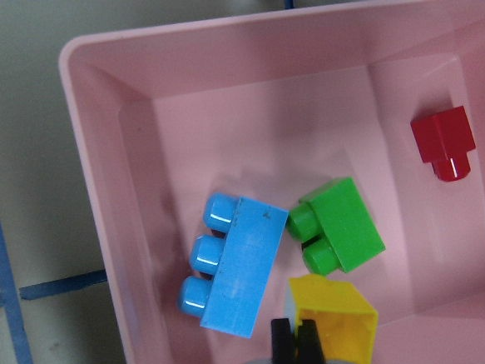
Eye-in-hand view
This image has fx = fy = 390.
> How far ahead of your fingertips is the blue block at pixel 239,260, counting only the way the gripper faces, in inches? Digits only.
4.5
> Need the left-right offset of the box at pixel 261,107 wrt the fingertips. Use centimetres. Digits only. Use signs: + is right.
-1.9
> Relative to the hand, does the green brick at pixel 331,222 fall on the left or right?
right
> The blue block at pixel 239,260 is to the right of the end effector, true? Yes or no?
no
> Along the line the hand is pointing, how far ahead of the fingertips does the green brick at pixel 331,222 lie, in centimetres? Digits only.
13.0
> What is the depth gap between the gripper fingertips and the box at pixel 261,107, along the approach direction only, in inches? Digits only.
6.5
